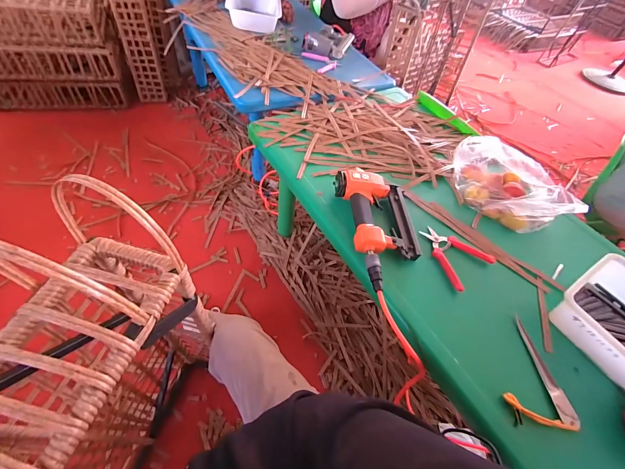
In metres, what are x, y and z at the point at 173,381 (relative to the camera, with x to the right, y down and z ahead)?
(-0.389, 0.410, 0.810)

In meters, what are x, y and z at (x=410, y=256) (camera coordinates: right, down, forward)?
(0.199, 0.045, 0.587)

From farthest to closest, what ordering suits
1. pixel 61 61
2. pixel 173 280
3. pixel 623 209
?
pixel 61 61 > pixel 623 209 > pixel 173 280

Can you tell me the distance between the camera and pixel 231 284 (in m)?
1.03

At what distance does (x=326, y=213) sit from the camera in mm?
671

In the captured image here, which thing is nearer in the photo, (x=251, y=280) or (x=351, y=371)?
(x=351, y=371)

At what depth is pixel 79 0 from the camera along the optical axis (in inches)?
49.67

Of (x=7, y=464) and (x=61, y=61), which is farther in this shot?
(x=61, y=61)

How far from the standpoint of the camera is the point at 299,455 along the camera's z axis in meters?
0.27

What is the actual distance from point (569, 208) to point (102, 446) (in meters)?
1.03

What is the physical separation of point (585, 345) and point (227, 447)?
0.61 metres

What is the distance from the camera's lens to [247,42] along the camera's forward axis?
3.491 feet

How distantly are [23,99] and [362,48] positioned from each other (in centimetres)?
173.5

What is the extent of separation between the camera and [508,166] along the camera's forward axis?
0.74m

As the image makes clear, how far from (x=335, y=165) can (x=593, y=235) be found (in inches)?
25.63

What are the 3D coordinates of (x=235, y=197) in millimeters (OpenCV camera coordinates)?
(-334, -159, 1260)

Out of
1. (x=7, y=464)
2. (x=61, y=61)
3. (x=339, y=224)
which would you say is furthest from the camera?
(x=61, y=61)

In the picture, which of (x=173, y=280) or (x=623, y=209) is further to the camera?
(x=623, y=209)

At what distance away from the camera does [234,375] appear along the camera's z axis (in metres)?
0.50

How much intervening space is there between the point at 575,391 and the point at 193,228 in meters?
1.16

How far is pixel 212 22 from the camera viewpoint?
1.15 m

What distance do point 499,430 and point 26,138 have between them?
6.870 ft

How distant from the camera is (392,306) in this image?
1.775 feet
